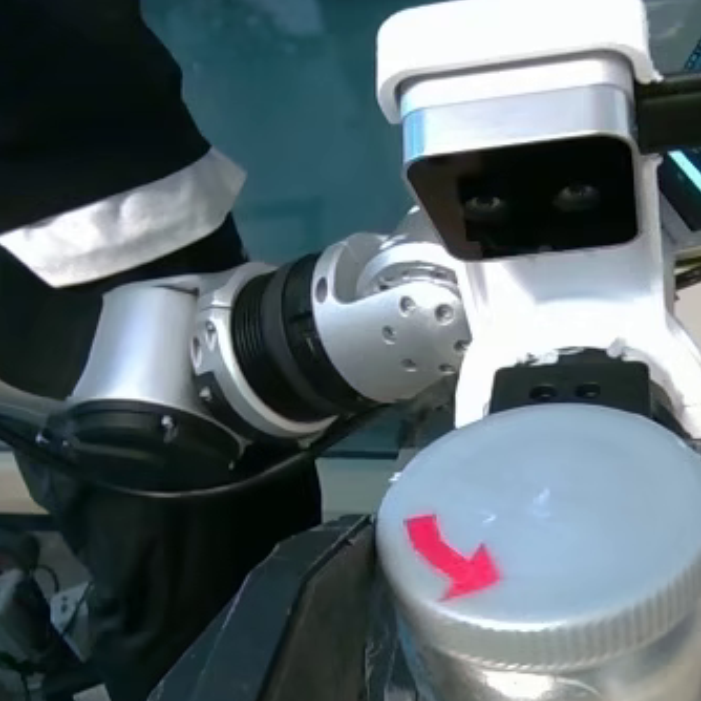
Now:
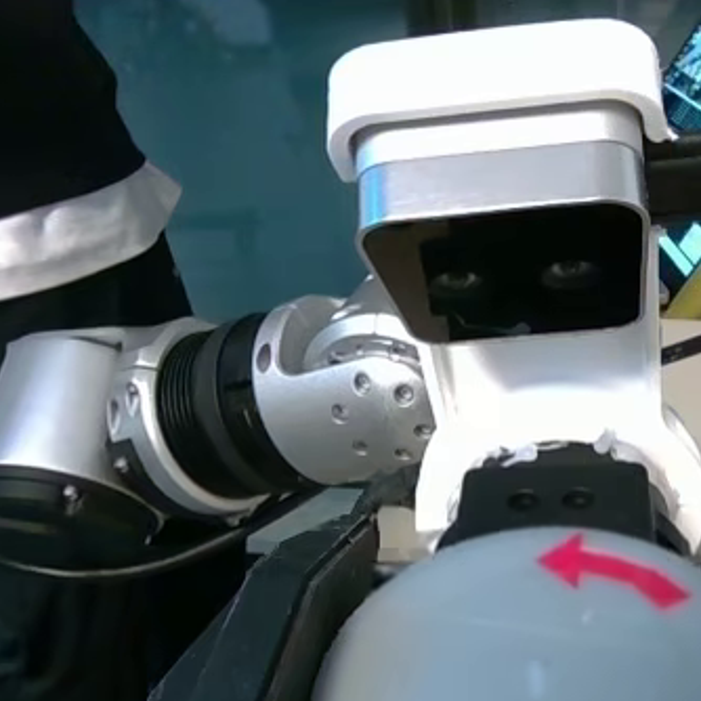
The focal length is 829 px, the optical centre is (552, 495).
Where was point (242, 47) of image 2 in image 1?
[299, 34]
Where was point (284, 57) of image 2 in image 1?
[337, 43]
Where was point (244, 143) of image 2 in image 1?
[305, 129]
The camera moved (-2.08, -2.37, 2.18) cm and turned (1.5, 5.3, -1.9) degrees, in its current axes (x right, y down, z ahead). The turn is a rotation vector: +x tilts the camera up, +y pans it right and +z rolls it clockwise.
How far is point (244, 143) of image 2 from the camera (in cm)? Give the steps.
Match in image 1: (305, 129)
Lens distortion: small
With the camera's turn undone = (305, 129) rotated by (-1.5, -5.3, 1.9) degrees = (235, 134)
Shift in x = 235 − 244 = -9 px, too small to triangulate
Estimated depth ≈ 127.8 cm
